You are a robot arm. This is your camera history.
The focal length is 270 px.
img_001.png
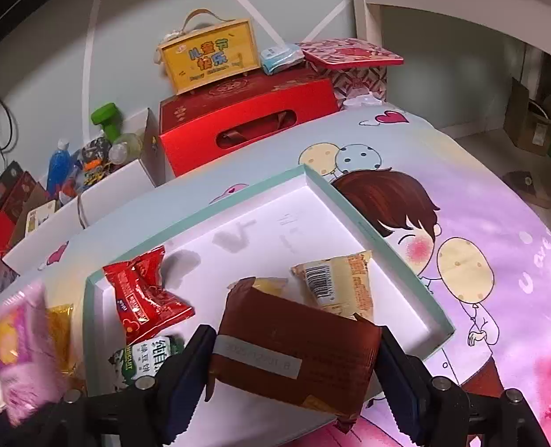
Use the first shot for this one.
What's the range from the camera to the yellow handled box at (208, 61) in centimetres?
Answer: 50.2
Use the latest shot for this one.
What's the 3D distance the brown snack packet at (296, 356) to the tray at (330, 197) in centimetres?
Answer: 20.0
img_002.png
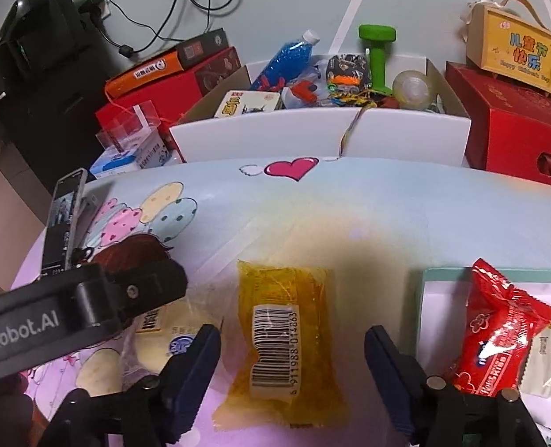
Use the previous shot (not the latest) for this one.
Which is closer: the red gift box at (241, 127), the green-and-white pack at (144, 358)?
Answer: green-and-white pack
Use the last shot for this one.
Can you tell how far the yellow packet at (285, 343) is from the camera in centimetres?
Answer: 12.0
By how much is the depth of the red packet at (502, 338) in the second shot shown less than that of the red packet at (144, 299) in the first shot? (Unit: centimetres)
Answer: 11.7
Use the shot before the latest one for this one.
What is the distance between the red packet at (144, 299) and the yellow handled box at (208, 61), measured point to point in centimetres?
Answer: 51.3
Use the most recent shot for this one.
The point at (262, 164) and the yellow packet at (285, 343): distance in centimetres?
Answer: 22.3
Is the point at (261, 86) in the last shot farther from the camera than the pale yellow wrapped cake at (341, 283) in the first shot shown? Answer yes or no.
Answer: Yes
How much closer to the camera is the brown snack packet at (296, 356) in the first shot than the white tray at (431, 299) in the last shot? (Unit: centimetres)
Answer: 6.5
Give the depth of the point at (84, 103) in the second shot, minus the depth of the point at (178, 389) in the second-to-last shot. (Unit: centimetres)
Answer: 42.9
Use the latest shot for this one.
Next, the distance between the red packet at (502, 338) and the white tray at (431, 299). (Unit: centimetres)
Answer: 6.7
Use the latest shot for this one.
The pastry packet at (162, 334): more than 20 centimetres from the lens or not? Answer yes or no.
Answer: No
